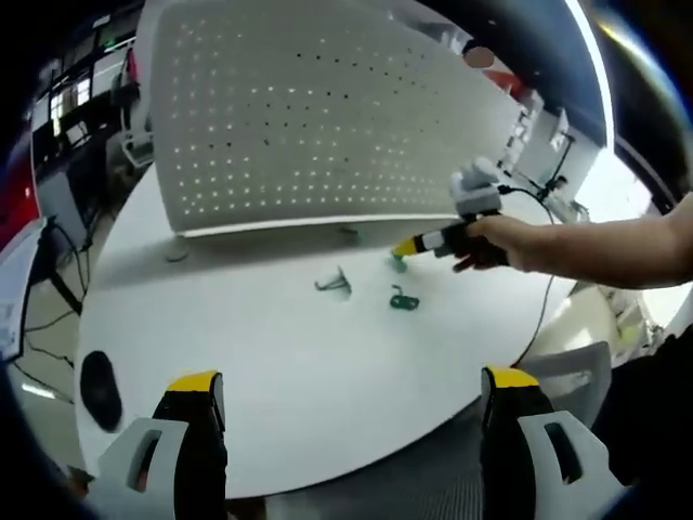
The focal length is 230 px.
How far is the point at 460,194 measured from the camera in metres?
0.265

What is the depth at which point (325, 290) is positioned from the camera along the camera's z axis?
320mm

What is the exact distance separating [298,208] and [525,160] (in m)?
5.264

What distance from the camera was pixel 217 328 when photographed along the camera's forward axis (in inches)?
9.43

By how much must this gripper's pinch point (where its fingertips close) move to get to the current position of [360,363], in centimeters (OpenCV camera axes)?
(1.4, 6.6, 13.3)

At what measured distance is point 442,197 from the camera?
50.2 cm

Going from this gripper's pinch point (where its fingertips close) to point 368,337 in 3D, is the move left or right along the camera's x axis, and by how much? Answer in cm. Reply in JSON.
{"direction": "right", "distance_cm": 2.6}

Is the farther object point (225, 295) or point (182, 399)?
point (225, 295)

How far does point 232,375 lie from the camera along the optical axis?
0.208 m

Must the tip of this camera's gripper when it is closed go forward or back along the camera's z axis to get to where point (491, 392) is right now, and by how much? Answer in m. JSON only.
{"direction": "back", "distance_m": 0.051}

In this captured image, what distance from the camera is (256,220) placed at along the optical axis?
14.25 inches

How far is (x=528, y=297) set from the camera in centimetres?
42.8

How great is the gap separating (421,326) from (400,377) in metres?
0.088

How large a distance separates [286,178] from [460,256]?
286 mm

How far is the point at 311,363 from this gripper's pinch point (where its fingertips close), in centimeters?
14.1

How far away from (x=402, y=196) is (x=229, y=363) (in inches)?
16.64

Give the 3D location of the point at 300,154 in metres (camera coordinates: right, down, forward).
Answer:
(-0.073, -0.164, 0.306)

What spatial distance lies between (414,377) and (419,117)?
398 mm

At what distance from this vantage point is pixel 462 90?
0.292m

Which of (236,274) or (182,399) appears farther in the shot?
(236,274)

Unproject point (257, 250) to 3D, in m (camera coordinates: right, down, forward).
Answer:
(-0.146, -0.023, 0.340)

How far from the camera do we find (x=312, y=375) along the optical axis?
234 mm

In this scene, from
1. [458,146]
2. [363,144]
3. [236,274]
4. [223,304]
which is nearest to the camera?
[223,304]

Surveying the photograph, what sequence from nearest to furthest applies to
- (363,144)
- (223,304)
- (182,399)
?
(182,399), (223,304), (363,144)

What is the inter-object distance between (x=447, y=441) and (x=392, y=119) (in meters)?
0.463

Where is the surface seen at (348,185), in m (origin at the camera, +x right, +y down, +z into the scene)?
(-0.004, -0.139, 0.384)

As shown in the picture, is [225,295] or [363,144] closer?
[225,295]
